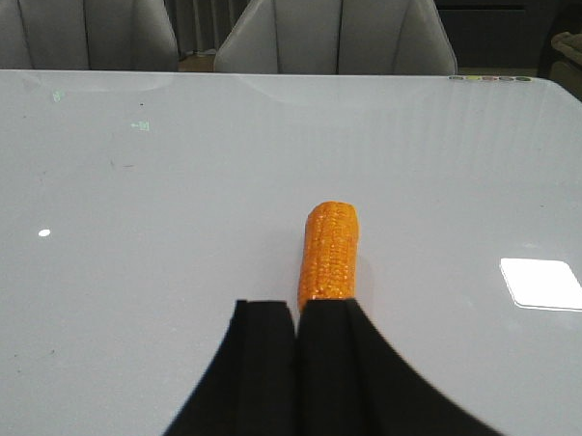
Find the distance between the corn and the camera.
approx. 34.3 centimetres
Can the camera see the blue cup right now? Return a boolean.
false
